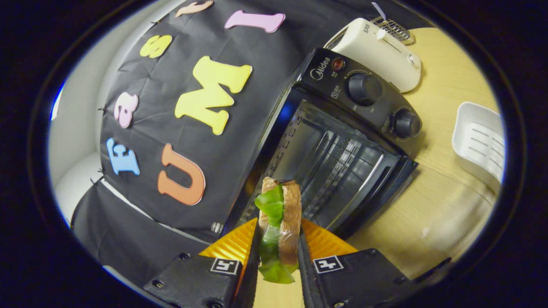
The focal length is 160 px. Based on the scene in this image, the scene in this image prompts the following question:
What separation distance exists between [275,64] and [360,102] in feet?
1.68

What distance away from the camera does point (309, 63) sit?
0.11 meters

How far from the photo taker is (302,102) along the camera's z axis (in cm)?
13.1

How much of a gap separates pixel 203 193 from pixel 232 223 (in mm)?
540

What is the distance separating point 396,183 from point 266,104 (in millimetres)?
516

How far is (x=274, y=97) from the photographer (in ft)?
1.78

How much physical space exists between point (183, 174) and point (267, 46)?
743 mm

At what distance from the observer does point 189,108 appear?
0.57 m

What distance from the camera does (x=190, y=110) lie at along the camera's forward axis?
1.861 ft

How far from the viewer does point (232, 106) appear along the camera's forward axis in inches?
22.15

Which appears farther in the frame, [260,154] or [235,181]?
[235,181]

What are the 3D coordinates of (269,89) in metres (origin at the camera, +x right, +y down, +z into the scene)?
(-0.014, -0.279, 0.532)

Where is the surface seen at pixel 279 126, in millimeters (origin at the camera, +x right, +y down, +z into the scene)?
(5, -29, 142)

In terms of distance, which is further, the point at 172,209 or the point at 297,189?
the point at 172,209

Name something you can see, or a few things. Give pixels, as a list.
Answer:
- white toaster (379, 53)
- white tray (479, 142)

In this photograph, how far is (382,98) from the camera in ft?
0.38

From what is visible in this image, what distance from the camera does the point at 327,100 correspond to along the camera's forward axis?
0.396 ft

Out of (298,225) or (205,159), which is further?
(205,159)
